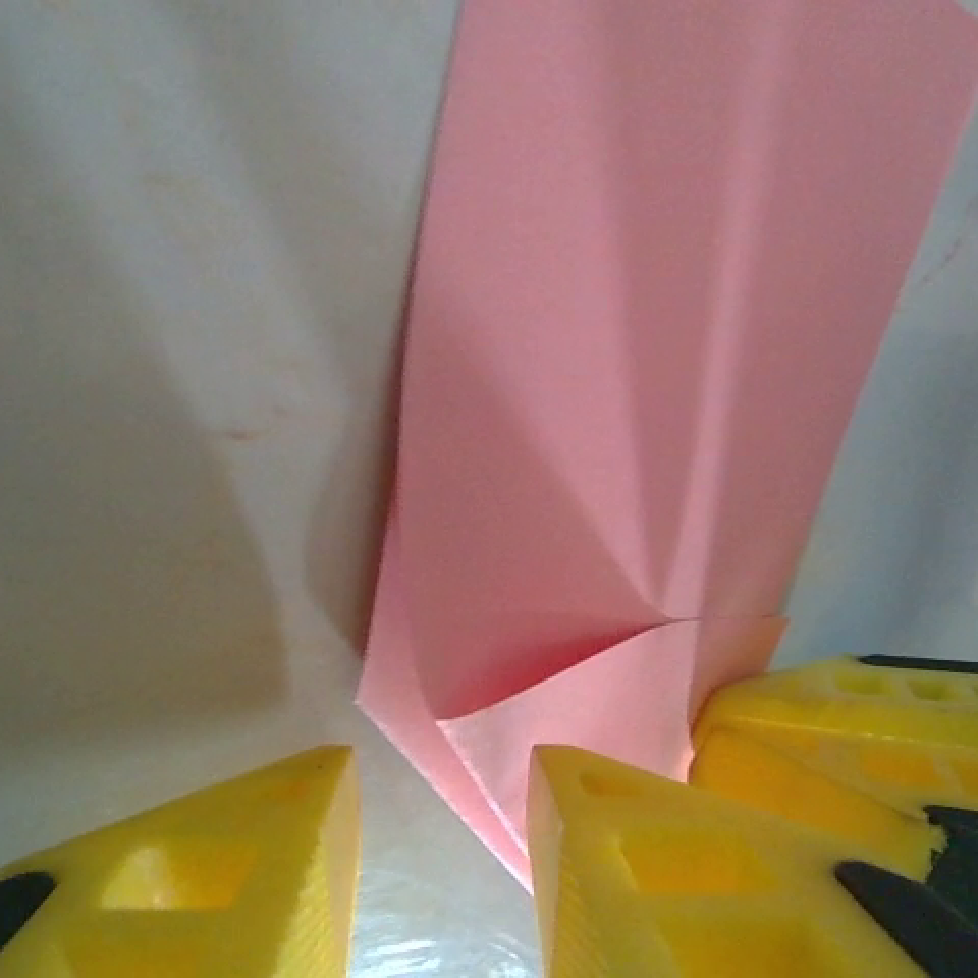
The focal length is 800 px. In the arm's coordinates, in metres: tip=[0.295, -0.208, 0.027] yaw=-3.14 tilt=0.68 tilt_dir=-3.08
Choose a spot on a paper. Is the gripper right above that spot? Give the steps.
Paper: pixel (683, 192)
Where the gripper would land: (390, 738)
Offset right in the image ≈ 0.046 m
Offset up in the image ≈ 0.063 m
Image right, in the arm's axes = (cos(yaw), sin(yaw)) = (cos(-3.14), sin(-3.14)) = (-1.000, -0.002)
Image up, in the arm's axes = (-sin(yaw), cos(yaw)) = (0.002, -1.000)
Move = offset right * image right + offset up * image up = 0.046 * (-1.000, -0.002) + 0.063 * (0.002, -1.000) = (-0.046, -0.063) m
New position = tip + move = (0.295, -0.208) + (-0.046, -0.063) = (0.249, -0.271) m
Distance to move = sqrt((-0.046)^2 + (-0.063)^2) = 0.078 m
Lined up (within 0.02 m)? 0.078 >= 0.02, so no
